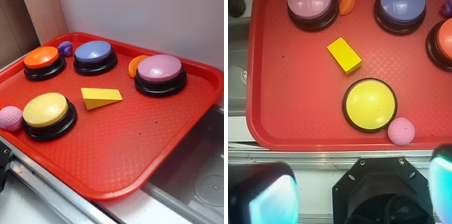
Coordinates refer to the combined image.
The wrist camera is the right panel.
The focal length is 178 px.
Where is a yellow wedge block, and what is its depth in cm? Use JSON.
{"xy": [344, 54], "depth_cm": 27.4}
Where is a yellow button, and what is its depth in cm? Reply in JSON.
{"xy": [370, 104], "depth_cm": 25.5}
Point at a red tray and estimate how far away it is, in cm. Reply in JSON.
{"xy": [287, 128], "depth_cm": 28.8}
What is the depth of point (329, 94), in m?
0.289
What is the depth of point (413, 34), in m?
0.294
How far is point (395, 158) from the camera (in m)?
0.272
